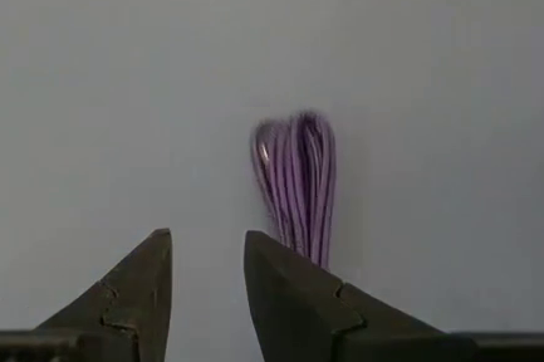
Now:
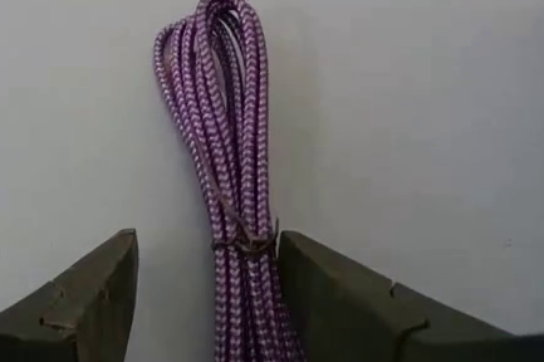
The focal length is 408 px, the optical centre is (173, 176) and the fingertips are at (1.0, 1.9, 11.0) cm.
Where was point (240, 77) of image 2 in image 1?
[315, 170]
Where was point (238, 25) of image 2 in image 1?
[319, 137]
